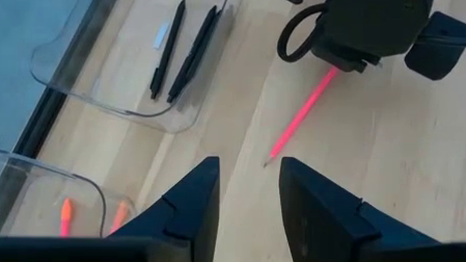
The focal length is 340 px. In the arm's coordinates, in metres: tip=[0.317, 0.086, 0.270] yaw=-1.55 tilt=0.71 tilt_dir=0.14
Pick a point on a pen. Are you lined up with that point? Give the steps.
Pen: pixel (161, 71)
Spot straight below the gripper: (257, 223)
Gap right in the image: about -0.116 m
Gap up in the image: about 0.188 m
Image right, in the arm's axes = (cos(yaw), sin(yaw)) = (cos(-1.55), sin(-1.55)) = (0.021, -1.000)
Image up, in the arm's axes = (-sin(yaw), cos(yaw)) = (1.000, 0.021)
Move = gap right * image right + gap up * image up = -0.116 * (0.021, -1.000) + 0.188 * (1.000, 0.021) = (0.186, 0.120) m
Target = tip + move = (0.317, 0.086) + (0.186, 0.120) = (0.503, 0.206) m
Length of the move = sqrt(0.186^2 + 0.120^2) = 0.221 m
Lined up (within 0.02 m)? 0.221 >= 0.02, so no
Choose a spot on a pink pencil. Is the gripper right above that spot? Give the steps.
Pink pencil: pixel (299, 118)
Spot straight below the gripper: (257, 223)
Gap right in the image: about 0.054 m
Gap up in the image: about 0.119 m
Image right, in the arm's axes = (cos(yaw), sin(yaw)) = (cos(-1.55), sin(-1.55)) = (0.021, -1.000)
Image up, in the arm's axes = (-sin(yaw), cos(yaw)) = (1.000, 0.021)
Move = gap right * image right + gap up * image up = 0.054 * (0.021, -1.000) + 0.119 * (1.000, 0.021) = (0.120, -0.052) m
Target = tip + move = (0.317, 0.086) + (0.120, -0.052) = (0.437, 0.034) m
Length of the move = sqrt(0.120^2 + (-0.052)^2) = 0.131 m
Lined up (within 0.02 m)? 0.131 >= 0.02, so no
